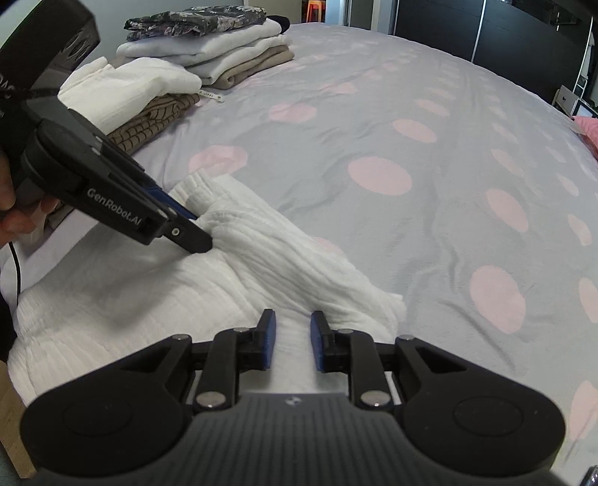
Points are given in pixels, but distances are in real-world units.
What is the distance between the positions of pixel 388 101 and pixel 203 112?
1.052 feet

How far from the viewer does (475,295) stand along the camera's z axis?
207 millimetres

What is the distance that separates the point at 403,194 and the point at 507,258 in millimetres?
136

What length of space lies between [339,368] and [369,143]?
31.4 centimetres

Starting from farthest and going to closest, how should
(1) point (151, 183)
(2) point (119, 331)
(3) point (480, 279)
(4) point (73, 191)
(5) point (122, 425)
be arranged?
(3) point (480, 279)
(1) point (151, 183)
(2) point (119, 331)
(4) point (73, 191)
(5) point (122, 425)

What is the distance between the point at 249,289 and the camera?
156 mm

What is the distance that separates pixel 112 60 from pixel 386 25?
2.23m

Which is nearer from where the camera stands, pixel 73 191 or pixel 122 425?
pixel 122 425

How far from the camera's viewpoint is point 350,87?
1.507ft

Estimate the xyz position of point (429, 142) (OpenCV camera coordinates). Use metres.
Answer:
(0.196, -0.161, 0.351)

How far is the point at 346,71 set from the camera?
20.81 inches

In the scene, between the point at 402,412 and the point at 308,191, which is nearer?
the point at 402,412

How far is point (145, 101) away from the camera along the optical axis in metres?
0.28

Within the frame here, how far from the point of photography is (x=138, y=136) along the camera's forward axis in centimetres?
30.9

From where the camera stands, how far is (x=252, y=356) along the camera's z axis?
0.09 m

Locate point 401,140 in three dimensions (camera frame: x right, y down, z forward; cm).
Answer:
(15.0, -15.7, 34.6)

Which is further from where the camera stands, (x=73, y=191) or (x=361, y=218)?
(x=361, y=218)

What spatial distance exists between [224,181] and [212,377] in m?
0.19

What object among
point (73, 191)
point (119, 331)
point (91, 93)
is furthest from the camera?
point (91, 93)

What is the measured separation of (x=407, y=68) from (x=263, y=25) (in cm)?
41.3

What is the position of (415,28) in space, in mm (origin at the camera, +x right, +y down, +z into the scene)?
(980, -1820, 1549)

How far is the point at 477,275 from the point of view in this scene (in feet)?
0.72

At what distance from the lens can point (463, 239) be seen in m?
0.24
